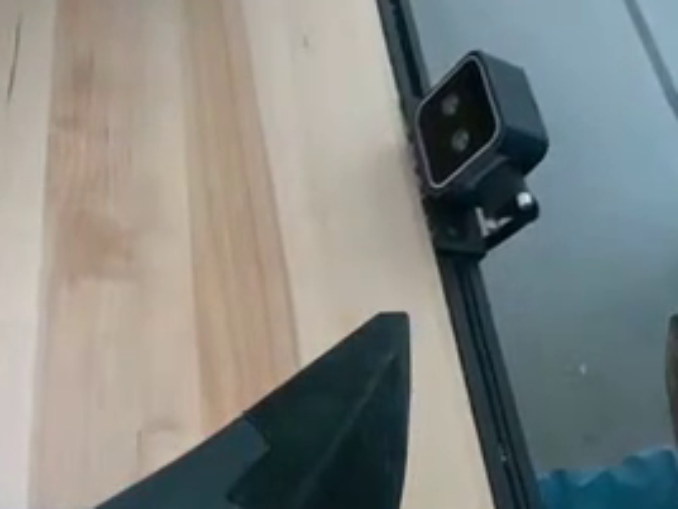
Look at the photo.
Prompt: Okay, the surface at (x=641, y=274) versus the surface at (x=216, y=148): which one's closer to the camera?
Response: the surface at (x=216, y=148)

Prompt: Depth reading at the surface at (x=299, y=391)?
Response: 0.082 metres

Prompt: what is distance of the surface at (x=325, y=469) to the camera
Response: 0.067 metres

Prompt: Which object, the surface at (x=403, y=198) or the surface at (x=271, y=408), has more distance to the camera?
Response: the surface at (x=403, y=198)

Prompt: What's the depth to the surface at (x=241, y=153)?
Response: 0.352 metres

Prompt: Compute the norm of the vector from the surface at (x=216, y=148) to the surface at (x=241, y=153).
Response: 0.011 metres

